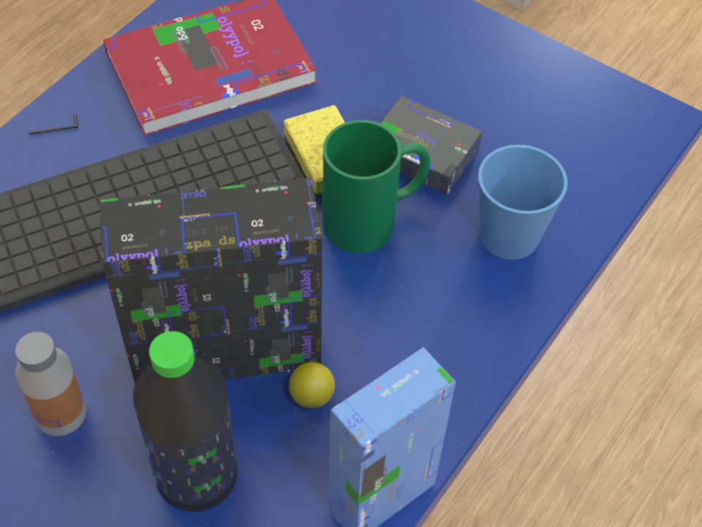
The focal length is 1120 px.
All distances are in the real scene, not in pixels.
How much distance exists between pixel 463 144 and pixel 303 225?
328mm

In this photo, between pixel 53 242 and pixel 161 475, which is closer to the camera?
pixel 161 475

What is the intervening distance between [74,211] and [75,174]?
4.6 cm

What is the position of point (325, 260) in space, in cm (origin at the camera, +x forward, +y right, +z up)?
(108.1, -2.5, 0.2)

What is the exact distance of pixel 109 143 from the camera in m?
1.160

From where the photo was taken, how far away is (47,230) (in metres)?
1.072

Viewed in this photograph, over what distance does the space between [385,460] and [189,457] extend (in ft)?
0.488

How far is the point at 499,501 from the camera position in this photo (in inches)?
64.16

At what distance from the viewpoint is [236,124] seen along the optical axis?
1157mm

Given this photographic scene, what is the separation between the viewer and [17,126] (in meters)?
1.170

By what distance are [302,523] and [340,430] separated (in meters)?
0.165

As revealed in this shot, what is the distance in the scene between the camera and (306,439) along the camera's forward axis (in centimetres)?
97.1

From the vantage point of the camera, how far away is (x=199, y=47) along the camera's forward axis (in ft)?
3.990

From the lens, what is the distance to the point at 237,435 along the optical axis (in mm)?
971

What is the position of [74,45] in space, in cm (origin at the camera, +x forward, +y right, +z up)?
(214.6, -52.9, 41.6)

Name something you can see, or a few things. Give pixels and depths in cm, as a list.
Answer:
- hex key (57, 128): 116.6 cm
- box (219, 274): 86.9 cm

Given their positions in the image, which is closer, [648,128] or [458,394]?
[458,394]

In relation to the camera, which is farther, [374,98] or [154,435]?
[374,98]
